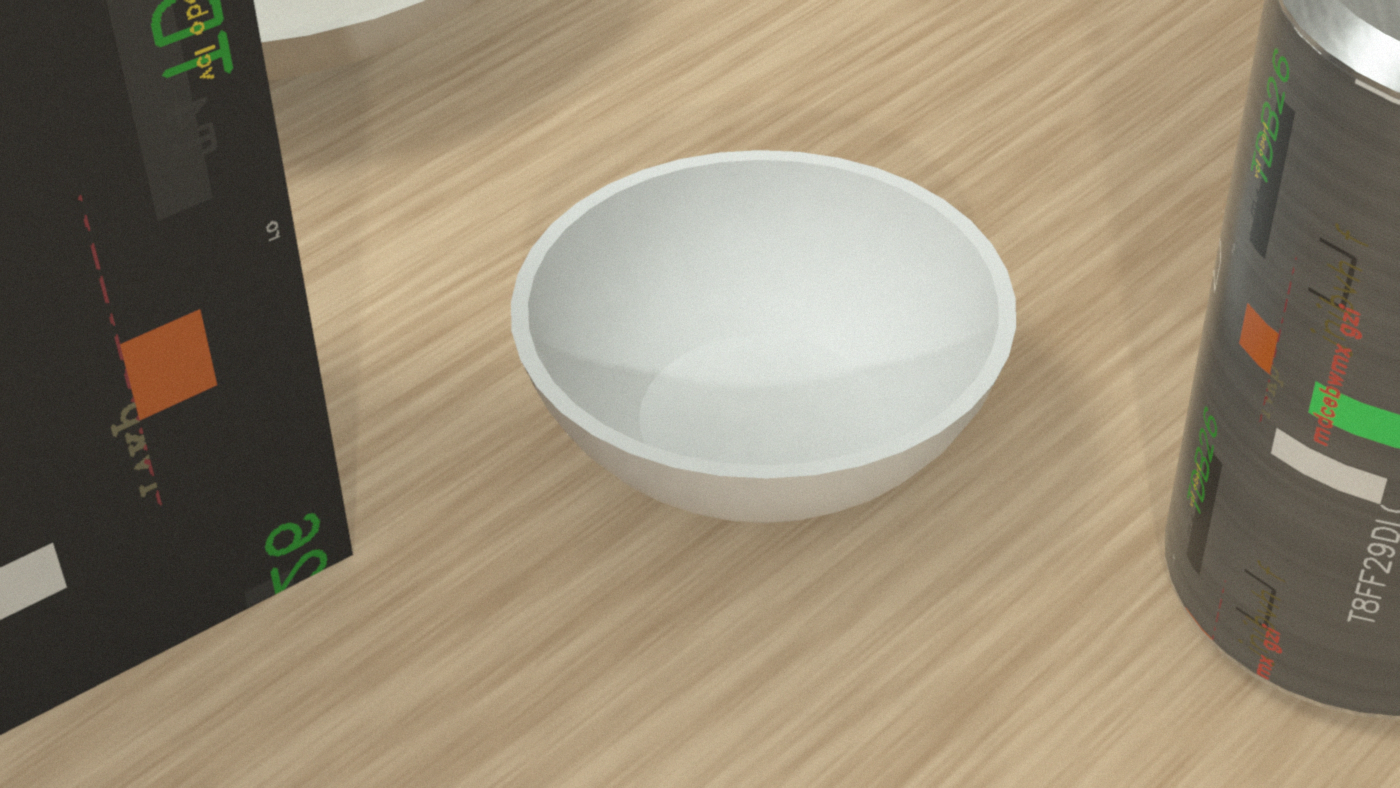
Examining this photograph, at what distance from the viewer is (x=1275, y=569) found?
1.098ft

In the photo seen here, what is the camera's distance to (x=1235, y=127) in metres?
0.47

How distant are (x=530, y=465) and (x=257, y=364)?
0.07 meters

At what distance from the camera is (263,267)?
330 millimetres

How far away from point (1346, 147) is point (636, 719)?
0.14 meters

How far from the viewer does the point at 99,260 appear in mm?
311

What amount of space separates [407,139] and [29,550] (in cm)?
16.3

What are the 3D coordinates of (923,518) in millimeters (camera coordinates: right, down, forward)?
(39, 22, 384)

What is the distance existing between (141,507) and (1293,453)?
17.7 centimetres

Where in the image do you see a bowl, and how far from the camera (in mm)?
[763,331], 415 mm

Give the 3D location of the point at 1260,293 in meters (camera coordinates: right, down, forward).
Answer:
(0.080, -0.014, 0.312)

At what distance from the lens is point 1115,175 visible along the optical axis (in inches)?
17.99

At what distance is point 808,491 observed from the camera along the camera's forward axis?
0.35 m

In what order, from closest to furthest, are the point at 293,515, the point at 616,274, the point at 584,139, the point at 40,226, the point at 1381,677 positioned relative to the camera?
the point at 40,226, the point at 1381,677, the point at 293,515, the point at 616,274, the point at 584,139

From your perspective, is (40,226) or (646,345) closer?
(40,226)

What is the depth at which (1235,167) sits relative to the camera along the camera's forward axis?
1.044 feet

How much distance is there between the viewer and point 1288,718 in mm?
350

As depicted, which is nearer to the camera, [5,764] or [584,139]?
[5,764]
